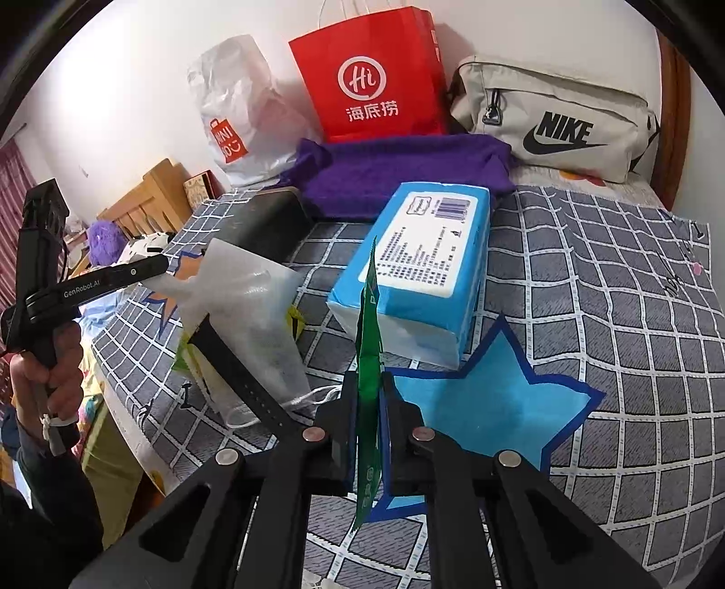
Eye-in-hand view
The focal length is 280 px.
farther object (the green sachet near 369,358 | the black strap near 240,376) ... black strap
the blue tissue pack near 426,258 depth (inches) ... 7.2
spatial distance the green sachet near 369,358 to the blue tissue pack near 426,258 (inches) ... 3.8
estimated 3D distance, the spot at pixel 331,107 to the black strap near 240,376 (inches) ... 18.7
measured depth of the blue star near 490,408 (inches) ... 6.4
